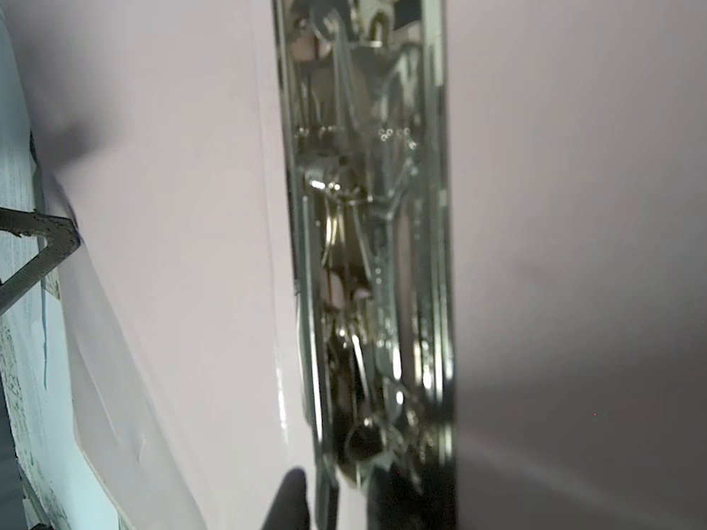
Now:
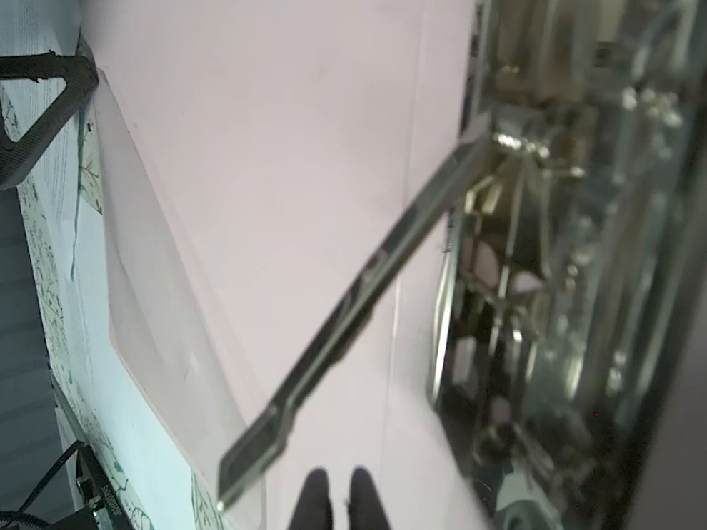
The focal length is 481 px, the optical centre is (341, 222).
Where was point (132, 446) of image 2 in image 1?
[78, 506]
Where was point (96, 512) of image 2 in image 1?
out of view
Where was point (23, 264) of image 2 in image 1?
out of view
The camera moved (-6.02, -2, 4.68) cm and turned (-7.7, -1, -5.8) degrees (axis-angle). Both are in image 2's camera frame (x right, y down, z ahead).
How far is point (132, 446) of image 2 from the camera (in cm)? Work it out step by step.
Match in image 1: (78, 506)
Lens distortion: small, but non-square pixels can throw off triangulation
Depth ≈ 34.4 cm
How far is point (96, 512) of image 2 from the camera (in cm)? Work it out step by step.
Match in image 1: out of view, so can't triangulate
Depth ≈ 43.7 cm
